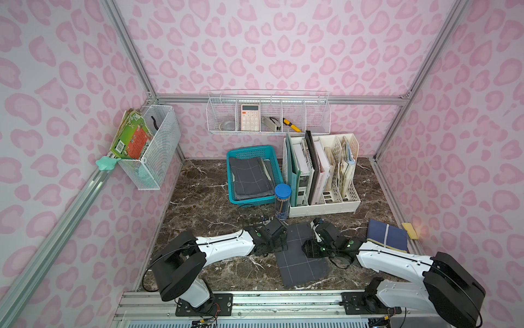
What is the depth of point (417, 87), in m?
0.908
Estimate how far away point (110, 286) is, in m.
0.719
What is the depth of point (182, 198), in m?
1.054
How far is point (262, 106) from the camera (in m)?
0.984
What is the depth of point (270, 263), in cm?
84.8
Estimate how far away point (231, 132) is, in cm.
97.4
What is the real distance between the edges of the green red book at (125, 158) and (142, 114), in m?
0.170
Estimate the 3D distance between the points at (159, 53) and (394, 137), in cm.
120.4
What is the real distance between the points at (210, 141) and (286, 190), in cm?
60.2
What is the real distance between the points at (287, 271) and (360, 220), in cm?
42.6
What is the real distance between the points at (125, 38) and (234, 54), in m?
0.401
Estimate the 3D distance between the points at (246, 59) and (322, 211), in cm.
75.1
